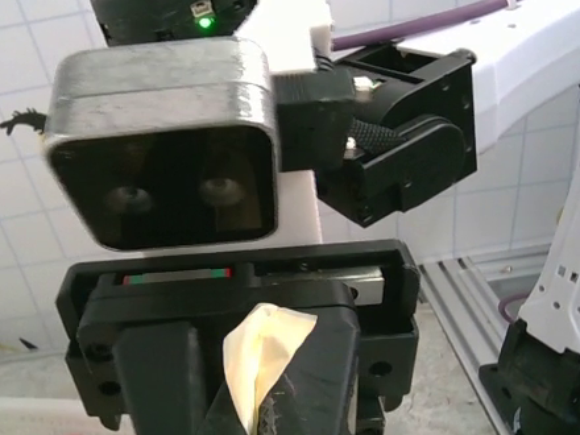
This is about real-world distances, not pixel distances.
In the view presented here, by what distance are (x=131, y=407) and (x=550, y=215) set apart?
798mm

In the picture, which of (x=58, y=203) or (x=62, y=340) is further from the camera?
(x=62, y=340)

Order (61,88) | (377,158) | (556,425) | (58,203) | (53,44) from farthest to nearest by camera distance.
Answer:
(58,203) → (53,44) → (556,425) → (377,158) → (61,88)

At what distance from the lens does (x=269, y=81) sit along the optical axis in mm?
95

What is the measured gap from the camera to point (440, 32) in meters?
0.270

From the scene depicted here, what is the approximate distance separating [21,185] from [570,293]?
64.8cm

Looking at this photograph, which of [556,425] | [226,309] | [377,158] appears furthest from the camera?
[556,425]

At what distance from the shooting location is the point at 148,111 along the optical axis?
87 millimetres

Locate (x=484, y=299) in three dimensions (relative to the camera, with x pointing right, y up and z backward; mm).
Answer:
(263, -112, -725)

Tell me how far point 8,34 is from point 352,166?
55.3 centimetres

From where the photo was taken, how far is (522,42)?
253 mm

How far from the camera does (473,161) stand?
0.837 feet

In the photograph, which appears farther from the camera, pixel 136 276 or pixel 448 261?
pixel 448 261

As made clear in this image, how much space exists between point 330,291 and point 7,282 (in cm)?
75.9

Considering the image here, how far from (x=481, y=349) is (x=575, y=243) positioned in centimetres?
27.2

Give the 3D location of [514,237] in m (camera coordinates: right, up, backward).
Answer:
(0.336, -0.031, -0.804)

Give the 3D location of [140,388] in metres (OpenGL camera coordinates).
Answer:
(-0.034, -0.039, -0.114)

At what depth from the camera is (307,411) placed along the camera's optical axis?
0.112 meters

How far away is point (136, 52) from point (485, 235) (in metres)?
0.773

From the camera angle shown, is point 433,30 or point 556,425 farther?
point 556,425

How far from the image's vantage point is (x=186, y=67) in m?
0.093

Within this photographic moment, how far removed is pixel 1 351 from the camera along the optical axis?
80.0 centimetres

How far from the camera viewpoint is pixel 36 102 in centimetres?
62.5
